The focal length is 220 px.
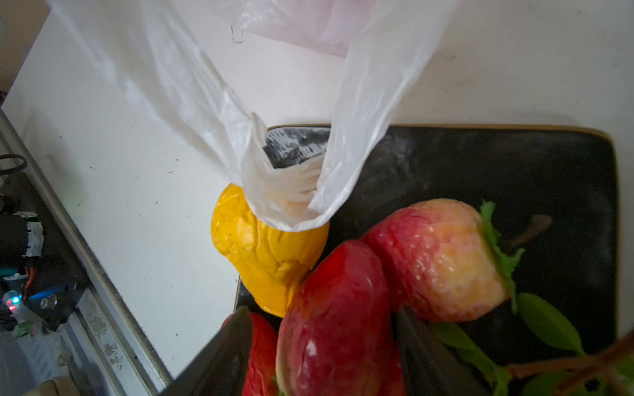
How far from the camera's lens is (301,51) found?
18.1 cm

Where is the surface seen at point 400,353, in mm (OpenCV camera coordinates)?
(31, 61, 90)

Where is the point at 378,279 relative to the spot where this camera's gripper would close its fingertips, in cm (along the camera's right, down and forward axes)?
(2.5, -1.5, 0.2)

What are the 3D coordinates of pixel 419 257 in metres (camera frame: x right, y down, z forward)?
(0.041, 0.026, 0.095)

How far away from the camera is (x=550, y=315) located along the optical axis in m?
0.101

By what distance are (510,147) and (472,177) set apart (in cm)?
2.3

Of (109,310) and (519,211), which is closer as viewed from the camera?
(519,211)

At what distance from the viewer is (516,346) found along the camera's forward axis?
11.5cm

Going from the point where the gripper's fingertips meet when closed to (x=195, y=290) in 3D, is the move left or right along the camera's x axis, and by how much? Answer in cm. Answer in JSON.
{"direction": "left", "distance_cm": 11.0}

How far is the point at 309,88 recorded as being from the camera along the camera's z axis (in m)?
0.176

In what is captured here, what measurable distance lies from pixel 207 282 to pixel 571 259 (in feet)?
0.782

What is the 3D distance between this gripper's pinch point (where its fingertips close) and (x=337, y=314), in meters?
0.012

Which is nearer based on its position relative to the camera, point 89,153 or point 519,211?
point 519,211

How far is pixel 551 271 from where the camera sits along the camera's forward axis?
11.1cm

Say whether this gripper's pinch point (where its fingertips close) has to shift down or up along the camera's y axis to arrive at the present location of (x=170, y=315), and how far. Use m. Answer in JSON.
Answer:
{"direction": "down", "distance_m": 0.052}

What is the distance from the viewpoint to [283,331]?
97mm

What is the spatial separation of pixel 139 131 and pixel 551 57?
0.348m

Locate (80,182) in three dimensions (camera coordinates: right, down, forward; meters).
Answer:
(-0.282, -0.011, 0.256)

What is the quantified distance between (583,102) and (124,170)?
1.238ft

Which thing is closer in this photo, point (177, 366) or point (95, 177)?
point (177, 366)

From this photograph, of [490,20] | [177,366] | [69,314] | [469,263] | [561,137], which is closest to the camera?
[469,263]

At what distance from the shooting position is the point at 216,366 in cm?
6.5

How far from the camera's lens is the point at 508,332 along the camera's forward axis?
0.117m

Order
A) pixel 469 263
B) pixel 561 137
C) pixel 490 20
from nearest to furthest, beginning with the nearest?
1. pixel 469 263
2. pixel 561 137
3. pixel 490 20

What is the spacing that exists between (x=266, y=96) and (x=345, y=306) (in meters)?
0.166

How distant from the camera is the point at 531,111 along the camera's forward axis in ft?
0.438

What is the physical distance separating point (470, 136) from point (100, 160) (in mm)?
356
